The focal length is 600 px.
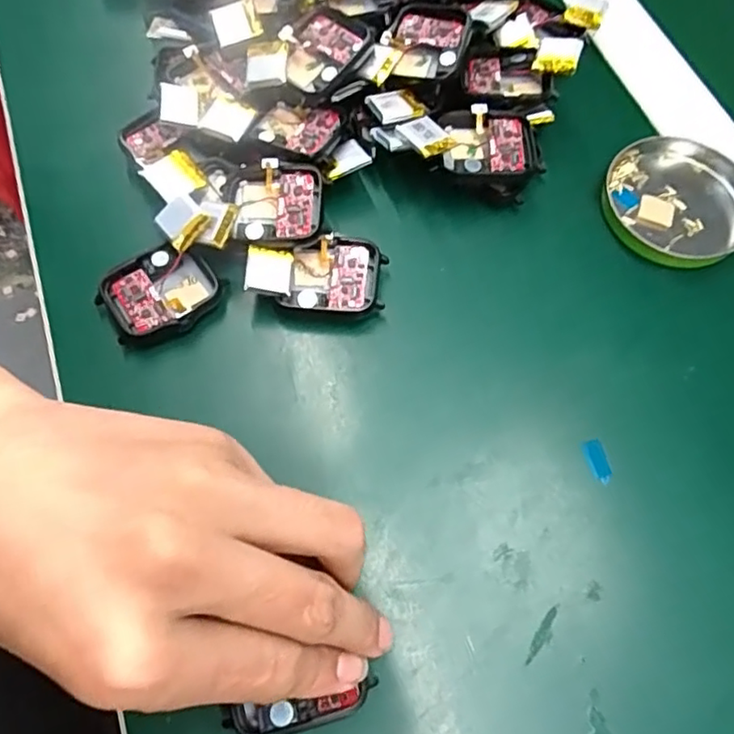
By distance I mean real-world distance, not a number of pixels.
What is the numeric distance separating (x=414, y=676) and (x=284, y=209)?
18.4cm

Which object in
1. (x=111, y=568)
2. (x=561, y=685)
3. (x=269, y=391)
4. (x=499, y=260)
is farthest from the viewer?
(x=499, y=260)

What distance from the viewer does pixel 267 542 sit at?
15.6 centimetres

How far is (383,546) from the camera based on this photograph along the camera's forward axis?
21.7cm

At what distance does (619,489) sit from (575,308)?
0.256 feet

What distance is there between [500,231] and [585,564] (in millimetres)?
144

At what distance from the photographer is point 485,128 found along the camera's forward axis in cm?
27.1

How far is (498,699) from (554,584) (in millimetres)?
43

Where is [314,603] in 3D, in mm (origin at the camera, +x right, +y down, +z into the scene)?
(-14, 62, 158)

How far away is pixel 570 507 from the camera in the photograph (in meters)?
0.225

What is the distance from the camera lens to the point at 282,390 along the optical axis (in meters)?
0.240

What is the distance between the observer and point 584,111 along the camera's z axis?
0.300 m

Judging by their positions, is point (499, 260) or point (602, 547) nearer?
point (602, 547)

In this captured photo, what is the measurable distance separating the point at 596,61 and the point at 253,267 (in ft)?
0.705

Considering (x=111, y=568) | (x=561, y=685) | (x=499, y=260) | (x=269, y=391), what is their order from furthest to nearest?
(x=499, y=260) → (x=269, y=391) → (x=561, y=685) → (x=111, y=568)

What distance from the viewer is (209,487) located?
14.6 cm

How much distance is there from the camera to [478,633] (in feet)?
0.678

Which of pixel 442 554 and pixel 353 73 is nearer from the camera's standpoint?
pixel 442 554

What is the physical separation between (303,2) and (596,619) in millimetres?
295

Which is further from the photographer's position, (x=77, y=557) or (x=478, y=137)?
(x=478, y=137)

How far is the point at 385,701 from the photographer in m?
0.199

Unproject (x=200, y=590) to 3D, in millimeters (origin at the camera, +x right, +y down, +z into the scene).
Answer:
(-37, 50, 135)

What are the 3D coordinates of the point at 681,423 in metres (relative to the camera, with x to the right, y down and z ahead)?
(0.126, 0.022, 0.240)
